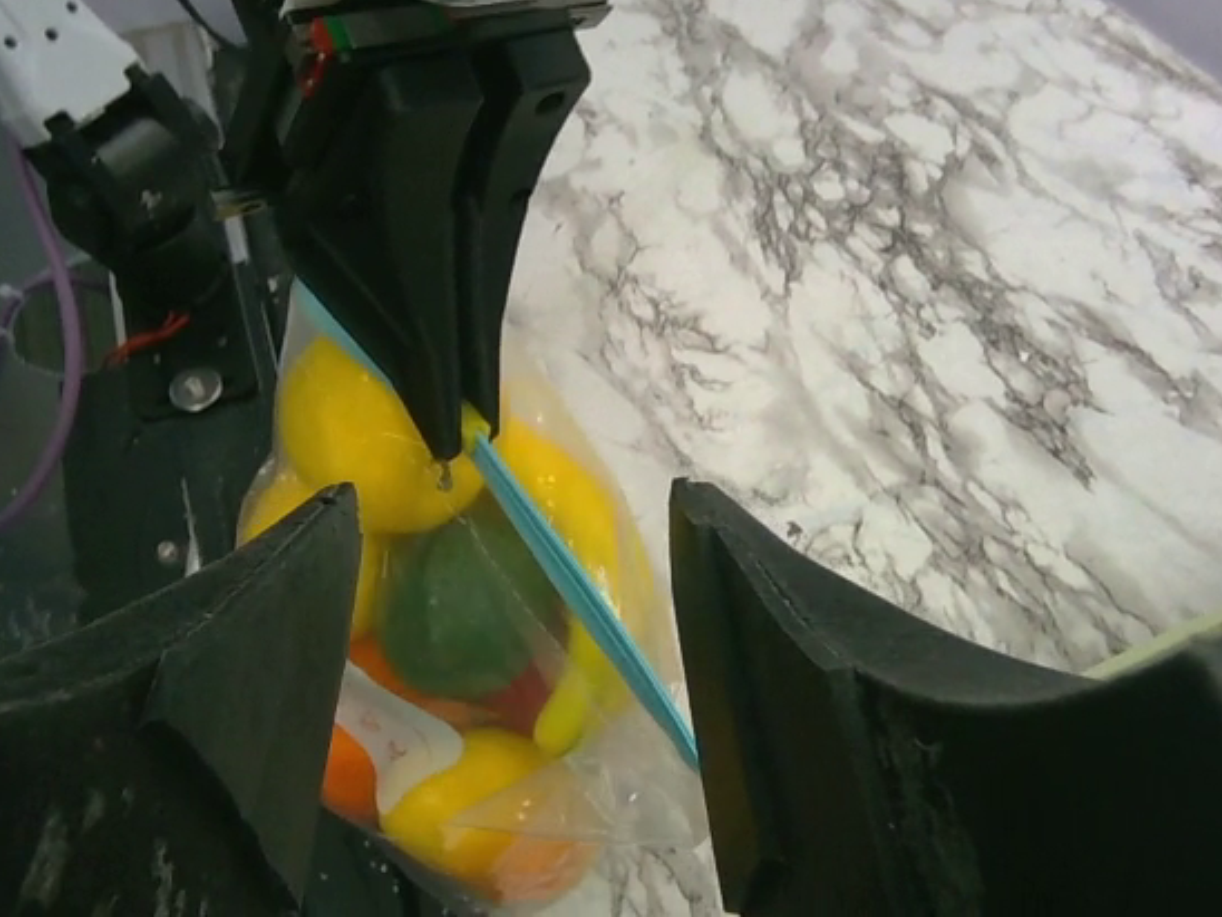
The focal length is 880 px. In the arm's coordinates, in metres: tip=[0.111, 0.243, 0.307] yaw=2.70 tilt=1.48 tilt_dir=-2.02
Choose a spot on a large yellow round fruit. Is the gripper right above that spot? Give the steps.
Large yellow round fruit: at (346, 427)
Spot straight below the gripper: (531, 736)
Gap right in the image: about -0.058 m
Gap up in the image: about 0.080 m
Image right, in the arm's axes = (cos(yaw), sin(yaw)) = (cos(2.70), sin(2.70)) = (-0.904, 0.427)
Image up, in the arm's axes = (-sin(yaw), cos(yaw)) = (-0.427, -0.904)
Move = gap right * image right + gap up * image up = -0.058 * (-0.904, 0.427) + 0.080 * (-0.427, -0.904) = (0.018, -0.097) m
New position = tip + move = (0.111, 0.243) + (0.018, -0.097) = (0.129, 0.146) m
Distance to move = sqrt(0.018^2 + (-0.097)^2) = 0.099 m
Lined up (within 0.02 m)? 0.099 >= 0.02, so no
